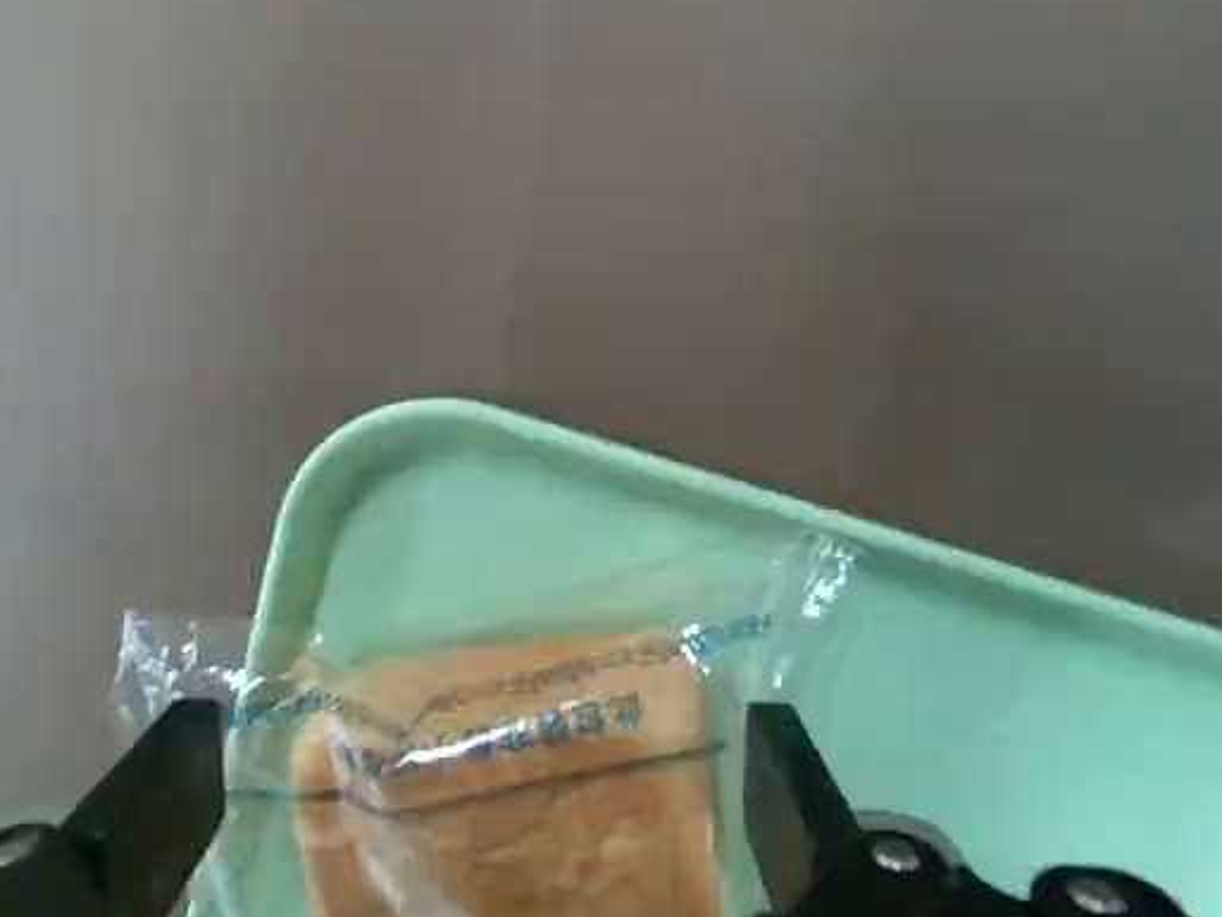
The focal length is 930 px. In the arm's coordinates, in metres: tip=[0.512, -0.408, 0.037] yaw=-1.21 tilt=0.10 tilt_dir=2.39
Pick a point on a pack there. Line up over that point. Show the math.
Pack there: at (499, 789)
Going straight down, the gripper lands at: (512, 646)
Gap right in the image ≈ -0.002 m
Gap up in the image ≈ -0.024 m
Image right, in the arm's axes = (cos(yaw), sin(yaw)) = (cos(-1.21), sin(-1.21)) = (0.353, -0.936)
Image up, in the arm's axes = (-sin(yaw), cos(yaw)) = (0.936, 0.353)
Move = gap right × image right + gap up × image up = -0.002 × (0.353, -0.936) + (-0.024) × (0.936, 0.353) = (-0.023, -0.007) m
New position = tip + move = (0.512, -0.408) + (-0.023, -0.007) = (0.489, -0.415) m
Distance to move = √((-0.023)² + (-0.007)²) = 0.024 m
Already lined up (within 0.02 m)? 0.024 ≥ 0.02, so no
